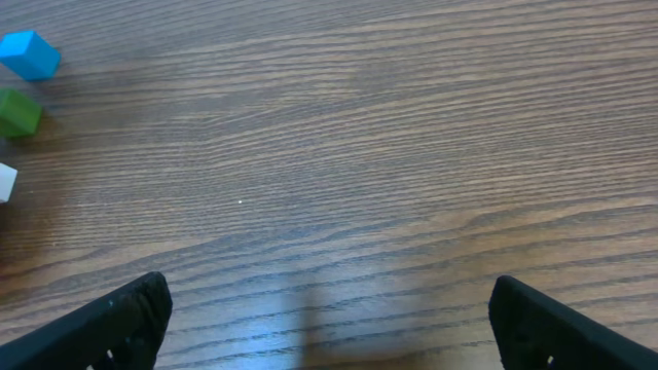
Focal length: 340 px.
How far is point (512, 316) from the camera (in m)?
0.085
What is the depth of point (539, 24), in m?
0.241
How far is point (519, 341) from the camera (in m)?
0.084
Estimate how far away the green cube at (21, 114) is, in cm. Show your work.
True span ≈ 3.3 cm
Edge pixels: (21, 93), (21, 136)
Apparent span = 136 - 93 = 43 px
Distance = focal length * true span / apparent span = 340 * 3.3 / 43 = 26.1 cm
